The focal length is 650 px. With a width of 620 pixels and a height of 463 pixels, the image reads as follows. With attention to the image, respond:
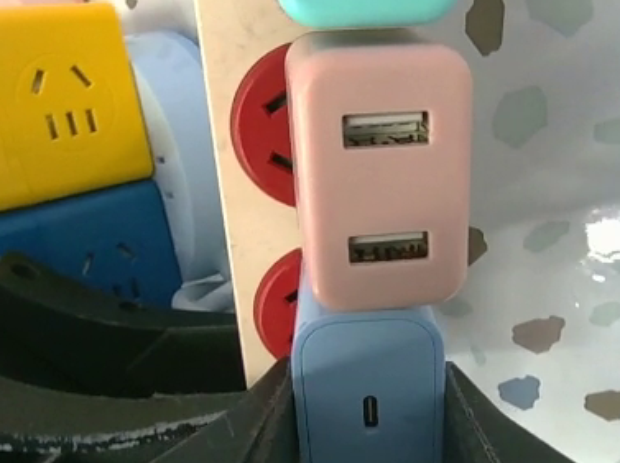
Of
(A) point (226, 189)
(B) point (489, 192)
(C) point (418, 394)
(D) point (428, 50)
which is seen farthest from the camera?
(B) point (489, 192)

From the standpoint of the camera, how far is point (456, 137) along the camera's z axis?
96mm

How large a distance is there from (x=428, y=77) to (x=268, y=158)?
0.178ft

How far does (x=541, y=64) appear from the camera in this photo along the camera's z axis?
0.168m

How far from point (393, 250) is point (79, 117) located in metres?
0.144

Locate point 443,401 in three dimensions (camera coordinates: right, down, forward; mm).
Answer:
(25, 32, 118)

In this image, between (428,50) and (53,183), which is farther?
(53,183)

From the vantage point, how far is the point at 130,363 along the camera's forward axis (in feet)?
0.646

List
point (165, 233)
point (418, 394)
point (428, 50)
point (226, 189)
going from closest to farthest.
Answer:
1. point (428, 50)
2. point (418, 394)
3. point (226, 189)
4. point (165, 233)

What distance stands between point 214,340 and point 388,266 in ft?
0.340

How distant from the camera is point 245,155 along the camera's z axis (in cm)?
14.2

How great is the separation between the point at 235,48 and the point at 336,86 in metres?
0.047

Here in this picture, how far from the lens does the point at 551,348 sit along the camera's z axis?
7.77 inches

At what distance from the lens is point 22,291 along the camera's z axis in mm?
193

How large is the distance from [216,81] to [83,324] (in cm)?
9.2

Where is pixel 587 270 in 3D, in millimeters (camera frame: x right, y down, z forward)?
(80, 11, 179)

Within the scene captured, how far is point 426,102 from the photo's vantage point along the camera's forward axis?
95 mm

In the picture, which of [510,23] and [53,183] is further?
[53,183]

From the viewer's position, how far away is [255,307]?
15.6 centimetres

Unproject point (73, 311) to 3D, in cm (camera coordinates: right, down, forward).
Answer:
(-6.8, 2.4, 19.4)

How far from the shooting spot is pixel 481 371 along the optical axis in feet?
0.730
